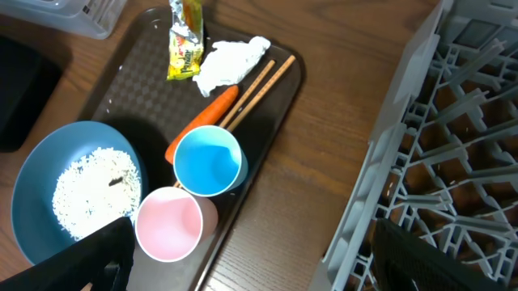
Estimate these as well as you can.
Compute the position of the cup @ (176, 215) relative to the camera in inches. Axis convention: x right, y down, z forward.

(-3.5, 3.2, 11.6)

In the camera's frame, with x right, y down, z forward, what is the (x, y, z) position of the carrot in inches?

(-2.4, -1.6, 14.1)

